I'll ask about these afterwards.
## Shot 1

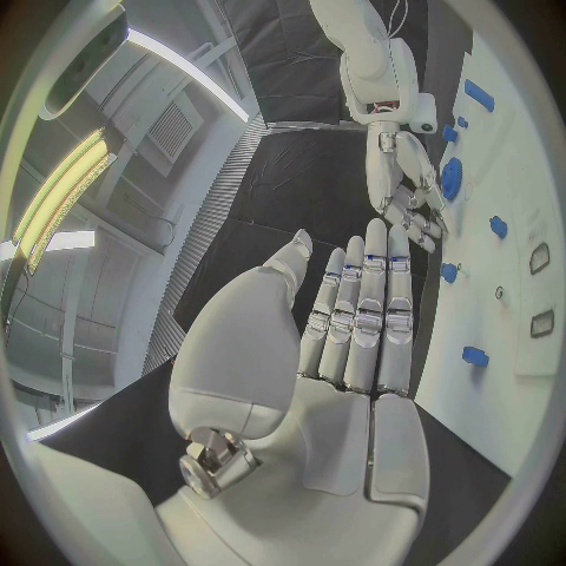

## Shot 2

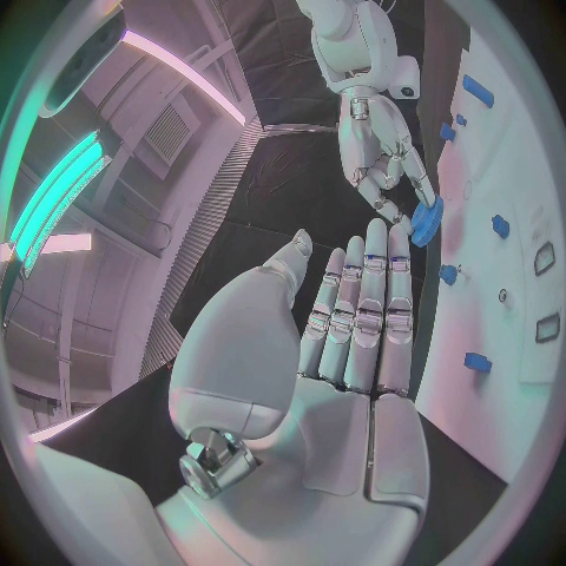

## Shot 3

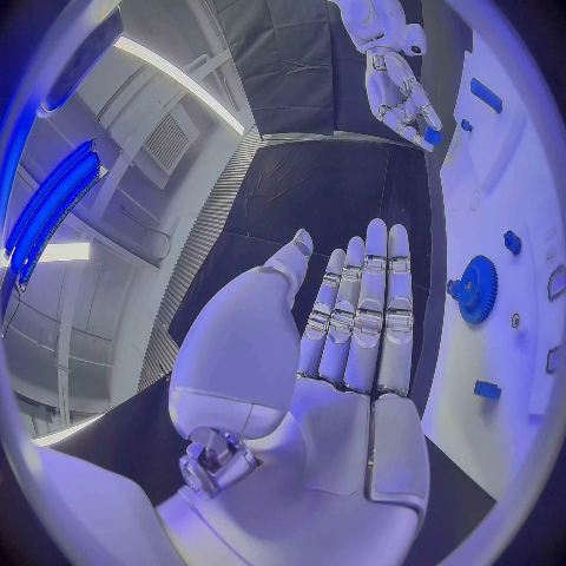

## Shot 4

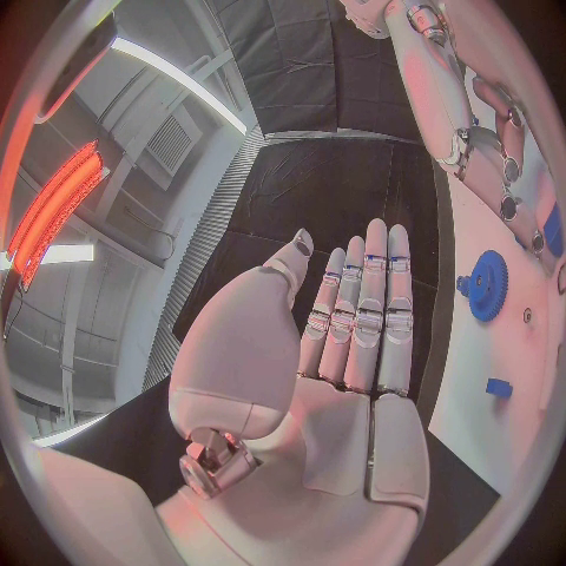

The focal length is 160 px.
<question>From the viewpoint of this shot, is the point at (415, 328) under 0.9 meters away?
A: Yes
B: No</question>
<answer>A</answer>
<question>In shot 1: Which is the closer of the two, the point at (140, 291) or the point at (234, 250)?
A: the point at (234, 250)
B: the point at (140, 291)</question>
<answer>A</answer>
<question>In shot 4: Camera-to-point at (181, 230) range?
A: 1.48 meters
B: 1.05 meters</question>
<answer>A</answer>
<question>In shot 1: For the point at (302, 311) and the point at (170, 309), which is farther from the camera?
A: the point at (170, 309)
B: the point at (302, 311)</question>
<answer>A</answer>
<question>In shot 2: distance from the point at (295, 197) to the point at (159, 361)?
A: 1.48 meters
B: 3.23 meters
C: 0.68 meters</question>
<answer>A</answer>
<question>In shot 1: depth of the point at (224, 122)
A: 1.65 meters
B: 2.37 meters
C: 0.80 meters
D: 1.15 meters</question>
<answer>A</answer>
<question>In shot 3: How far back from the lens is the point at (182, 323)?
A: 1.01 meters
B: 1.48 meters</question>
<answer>A</answer>
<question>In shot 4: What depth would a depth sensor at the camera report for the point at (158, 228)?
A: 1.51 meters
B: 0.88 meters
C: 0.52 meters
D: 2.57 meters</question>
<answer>A</answer>
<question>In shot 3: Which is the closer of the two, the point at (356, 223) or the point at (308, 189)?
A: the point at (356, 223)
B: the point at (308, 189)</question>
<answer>A</answer>
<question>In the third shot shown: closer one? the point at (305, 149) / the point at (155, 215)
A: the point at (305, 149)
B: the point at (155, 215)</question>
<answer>A</answer>
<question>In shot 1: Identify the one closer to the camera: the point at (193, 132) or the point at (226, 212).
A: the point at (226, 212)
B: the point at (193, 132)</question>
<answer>A</answer>
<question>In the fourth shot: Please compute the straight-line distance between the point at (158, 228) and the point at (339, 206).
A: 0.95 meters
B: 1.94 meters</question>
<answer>B</answer>
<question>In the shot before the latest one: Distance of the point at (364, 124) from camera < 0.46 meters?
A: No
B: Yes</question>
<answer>A</answer>
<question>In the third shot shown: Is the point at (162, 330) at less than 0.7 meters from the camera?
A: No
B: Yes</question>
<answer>A</answer>
